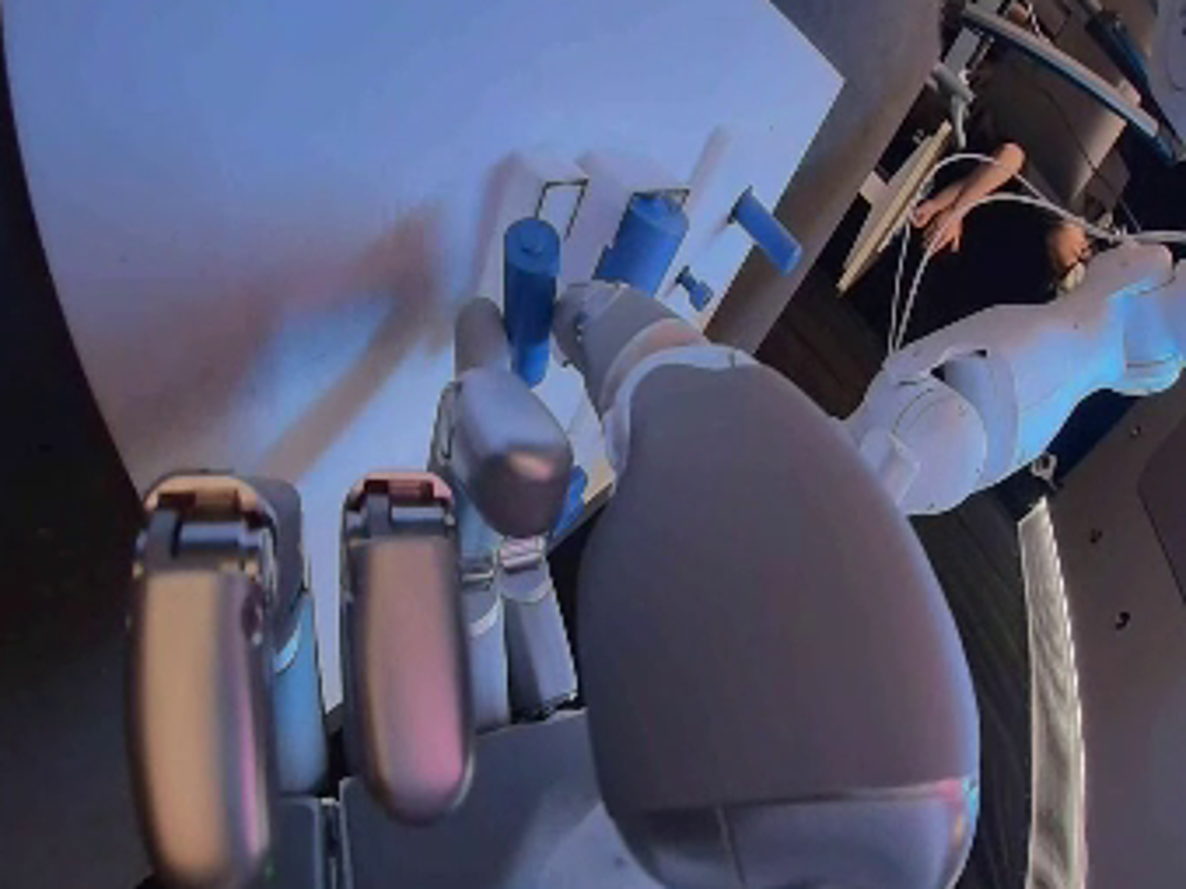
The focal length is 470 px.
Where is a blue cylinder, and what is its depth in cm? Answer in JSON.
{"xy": [652, 225], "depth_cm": 15.2}
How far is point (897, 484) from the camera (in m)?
0.295
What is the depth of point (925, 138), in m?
1.155
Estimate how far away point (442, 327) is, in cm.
15.1
